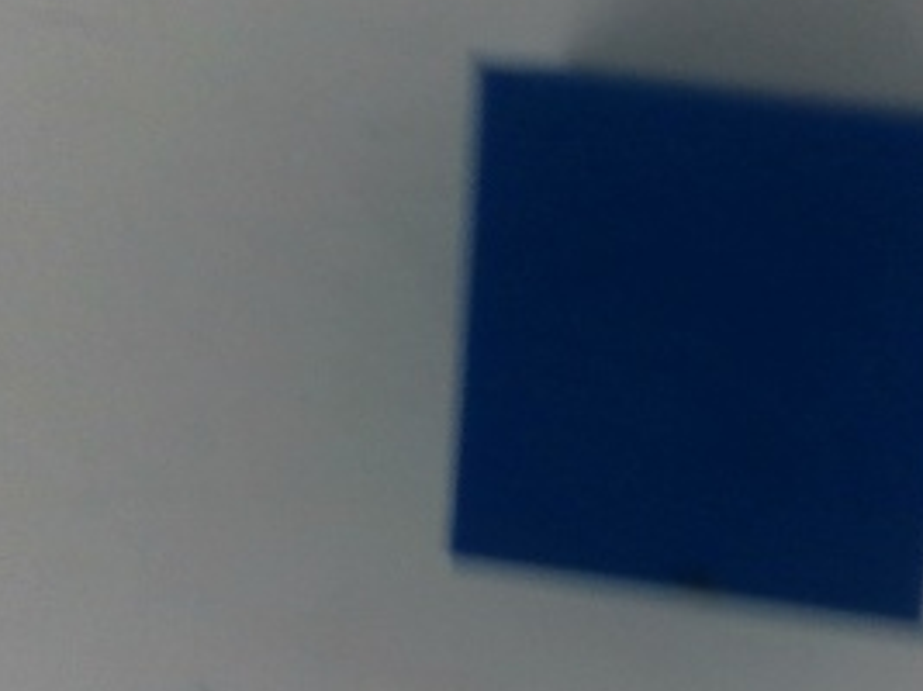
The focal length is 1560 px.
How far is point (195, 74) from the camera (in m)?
0.207
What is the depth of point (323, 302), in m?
0.211
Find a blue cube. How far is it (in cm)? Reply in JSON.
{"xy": [717, 336], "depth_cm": 15.5}
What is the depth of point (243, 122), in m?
0.208
